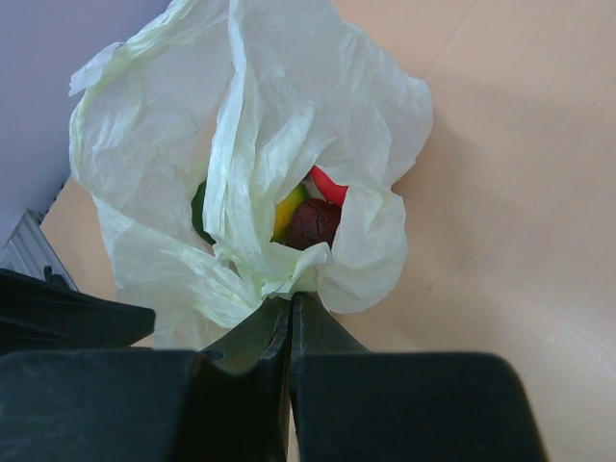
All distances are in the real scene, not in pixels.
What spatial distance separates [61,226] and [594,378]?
0.786m

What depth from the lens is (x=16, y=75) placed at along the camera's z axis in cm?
61.4

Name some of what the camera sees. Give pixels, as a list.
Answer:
- plastic bag [154, 144]
- fake fruits [313, 222]

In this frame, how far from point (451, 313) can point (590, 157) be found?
0.180m

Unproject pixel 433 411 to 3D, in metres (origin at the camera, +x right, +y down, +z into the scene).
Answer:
(0.010, 0.014, 0.031)

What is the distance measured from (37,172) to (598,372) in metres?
0.883

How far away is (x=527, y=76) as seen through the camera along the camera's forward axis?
1.191ft

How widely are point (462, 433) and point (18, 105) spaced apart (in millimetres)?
824

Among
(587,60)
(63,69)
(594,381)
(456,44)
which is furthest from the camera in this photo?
(63,69)

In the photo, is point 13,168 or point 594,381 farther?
point 13,168

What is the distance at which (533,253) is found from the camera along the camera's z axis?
328mm

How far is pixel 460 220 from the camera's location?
1.190 feet

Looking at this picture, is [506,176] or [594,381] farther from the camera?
[506,176]

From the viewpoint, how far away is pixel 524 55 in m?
0.370

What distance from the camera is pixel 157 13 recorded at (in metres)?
0.701

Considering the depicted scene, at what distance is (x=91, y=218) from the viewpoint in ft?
2.113

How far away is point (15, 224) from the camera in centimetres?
74.3

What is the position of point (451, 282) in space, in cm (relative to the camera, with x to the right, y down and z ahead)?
(13.3, 4.5, 35.4)
